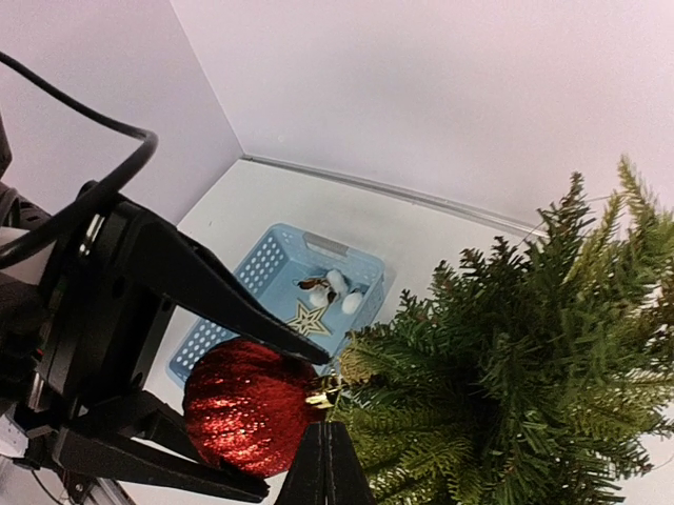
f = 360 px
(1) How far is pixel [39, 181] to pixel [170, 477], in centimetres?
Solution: 64.9 cm
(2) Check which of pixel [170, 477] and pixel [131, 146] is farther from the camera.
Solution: pixel [131, 146]
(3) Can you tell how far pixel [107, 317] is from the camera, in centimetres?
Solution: 10.6 cm
